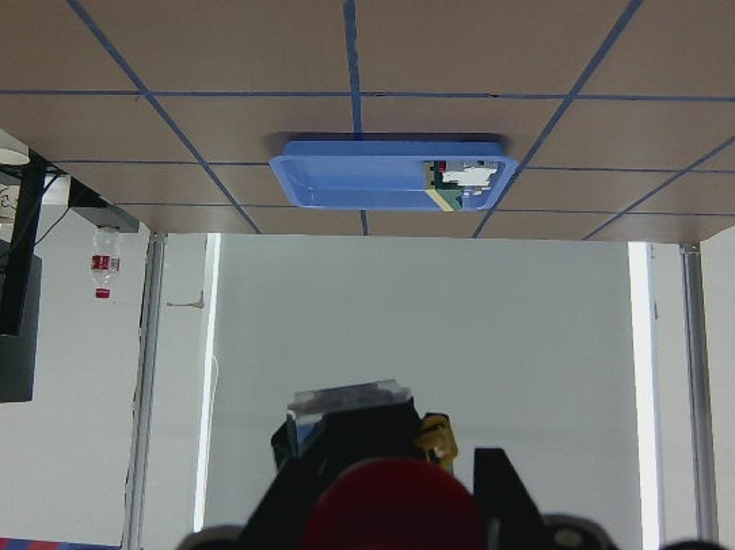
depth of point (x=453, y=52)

60.8 cm

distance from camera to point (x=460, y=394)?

250.8 cm

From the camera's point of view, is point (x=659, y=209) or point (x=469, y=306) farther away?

point (x=469, y=306)

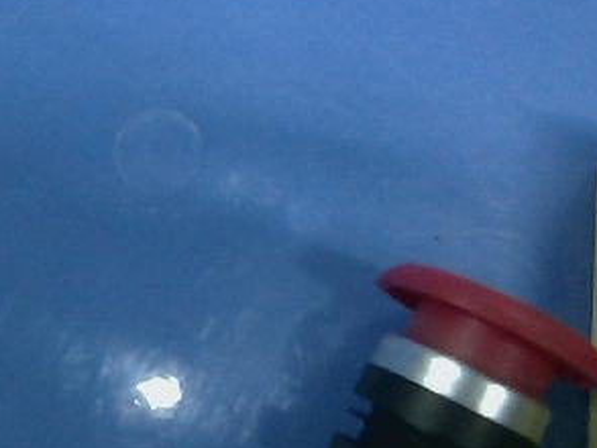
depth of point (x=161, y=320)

16.6 cm

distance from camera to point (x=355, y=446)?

14.9 cm

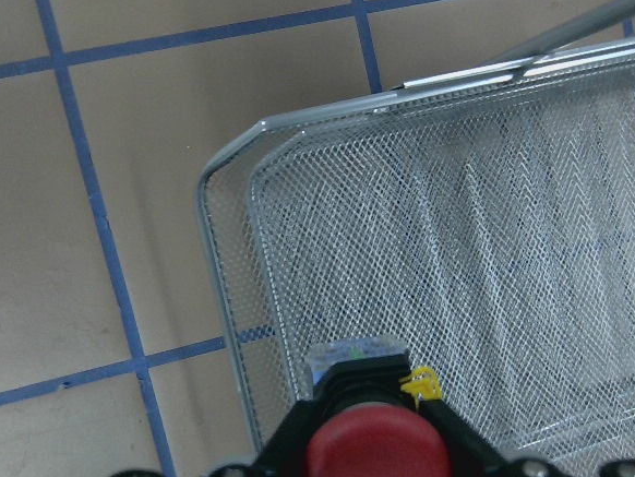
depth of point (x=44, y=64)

38.5 cm

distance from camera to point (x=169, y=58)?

39.7 cm

